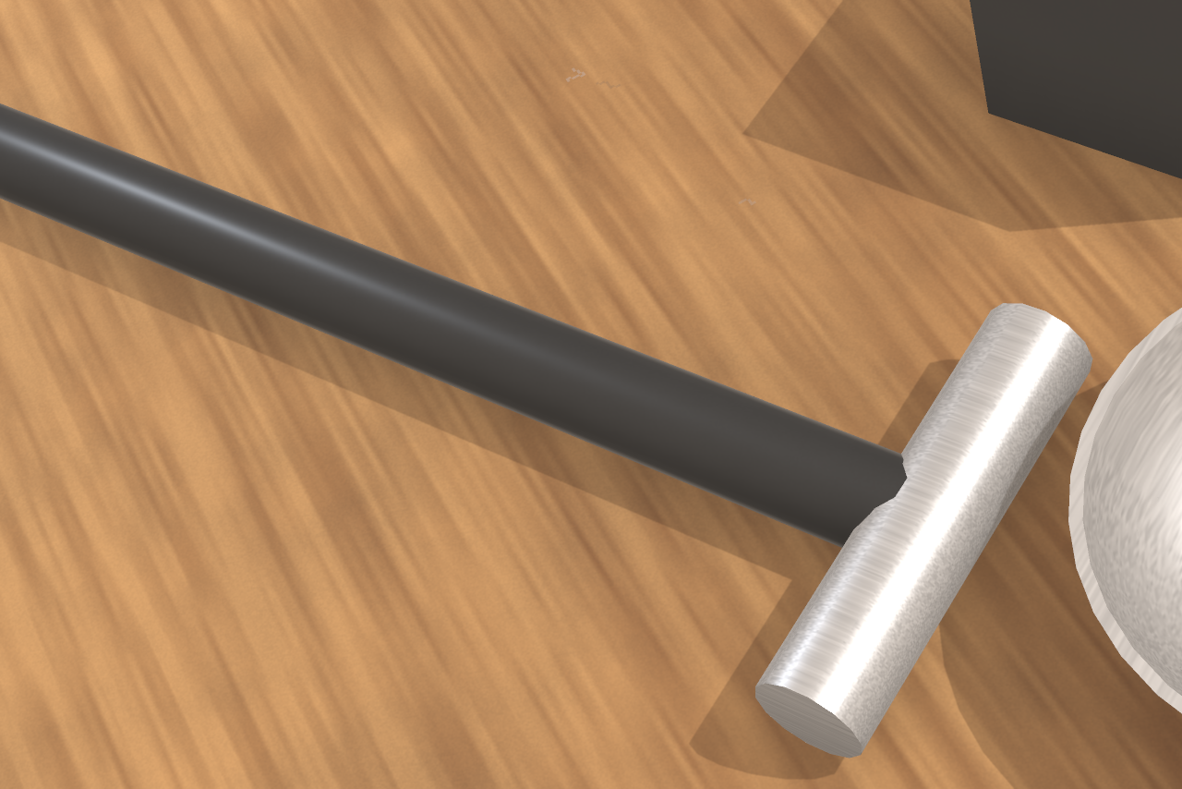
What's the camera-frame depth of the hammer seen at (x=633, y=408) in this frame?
0.580 m.
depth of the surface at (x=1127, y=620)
0.516 m.
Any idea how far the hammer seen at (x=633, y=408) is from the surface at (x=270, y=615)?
0.104 m.
